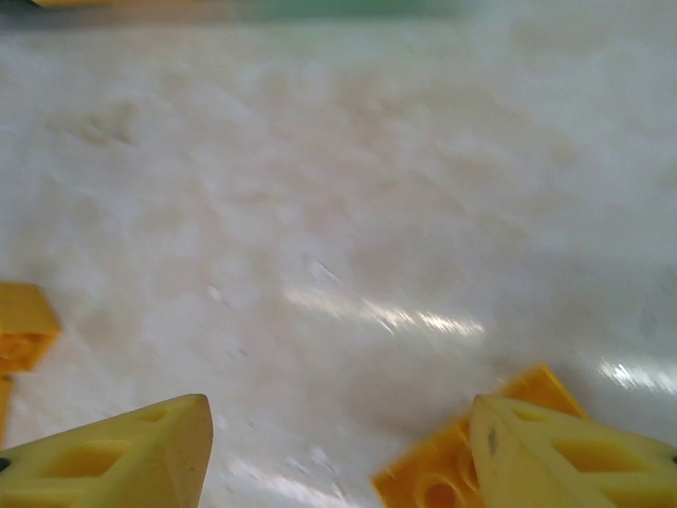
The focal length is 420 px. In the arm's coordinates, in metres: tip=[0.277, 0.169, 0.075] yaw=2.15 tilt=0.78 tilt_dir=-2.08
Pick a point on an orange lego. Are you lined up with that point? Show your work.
Orange lego: at (434, 476)
Where the gripper would land if lowered vertically: (412, 391)
Offset right in the picture ≈ 0.012 m
Offset up in the picture ≈ -0.021 m
Picture right, in the arm's axes = (cos(yaw), sin(yaw)) = (cos(2.15), sin(2.15)) = (-0.547, 0.837)
Picture up, in the arm's axes = (-sin(yaw), cos(yaw)) = (-0.837, -0.547)
Move = offset right · picture right + offset up · picture up = 0.012 · (-0.547, 0.837) + (-0.021) · (-0.837, -0.547) = (0.011, 0.022) m
New position = tip + move = (0.277, 0.169) + (0.011, 0.022) = (0.288, 0.191) m
Length of the move = √(0.011² + 0.022²) = 0.025 m
Lined up (within 0.02 m)? 0.025 ≥ 0.02, so no
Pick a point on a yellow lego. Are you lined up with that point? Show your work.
Yellow lego: at (29, 325)
Where the gripper would land if lowered vertically: (412, 391)
Offset right in the picture ≈ -0.195 m
Offset up in the picture ≈ 0.027 m
Picture right, in the arm's axes = (cos(yaw), sin(yaw)) = (cos(2.15), sin(2.15)) = (-0.547, 0.837)
Picture up, in the arm's axes = (-sin(yaw), cos(yaw)) = (-0.837, -0.547)
Move = offset right · picture right + offset up · picture up = -0.195 · (-0.547, 0.837) + 0.027 · (-0.837, -0.547) = (0.084, -0.178) m
New position = tip + move = (0.277, 0.169) + (0.084, -0.178) = (0.361, -0.009) m
Length of the move = √(0.084² + (-0.178)²) = 0.197 m
Lined up (within 0.02 m)? 0.197 ≥ 0.02, so no
